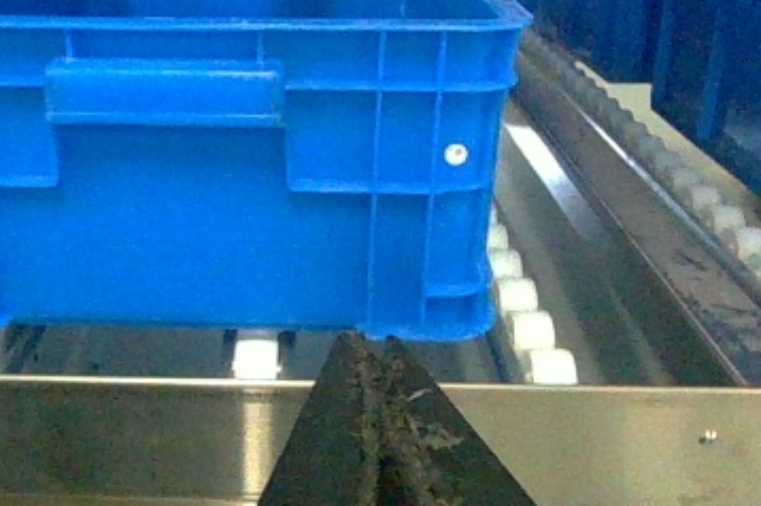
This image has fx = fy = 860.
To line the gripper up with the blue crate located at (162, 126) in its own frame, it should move 65 mm to the left and 104 mm down.
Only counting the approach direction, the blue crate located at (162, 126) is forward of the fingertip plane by 268 mm.
